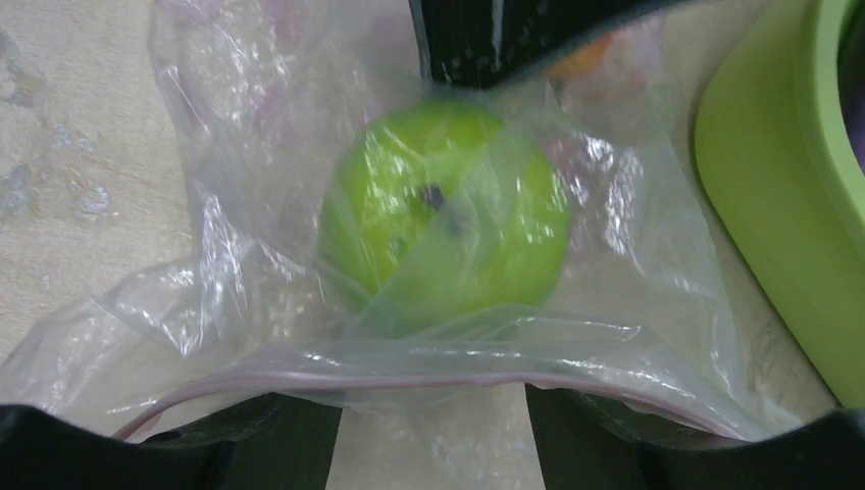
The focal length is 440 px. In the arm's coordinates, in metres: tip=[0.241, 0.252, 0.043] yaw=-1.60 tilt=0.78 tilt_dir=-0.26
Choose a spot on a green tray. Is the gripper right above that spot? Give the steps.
Green tray: at (782, 178)
Where the gripper would land: (413, 340)
Offset right in the image: about 0.122 m
Offset up in the image: about 0.062 m
Image right, in the arm's axes = (cos(yaw), sin(yaw)) = (cos(-1.60), sin(-1.60)) = (-0.029, -1.000)
Image up, in the arm's axes = (-sin(yaw), cos(yaw)) = (1.000, -0.029)
Move = offset right * image right + offset up * image up = 0.122 * (-0.029, -1.000) + 0.062 * (1.000, -0.029) = (0.058, -0.124) m
Goal = tip + move = (0.241, 0.252) + (0.058, -0.124) = (0.299, 0.128) m
Distance to move = sqrt(0.058^2 + (-0.124)^2) = 0.137 m
Lined up (within 0.02 m)? 0.137 >= 0.02, so no
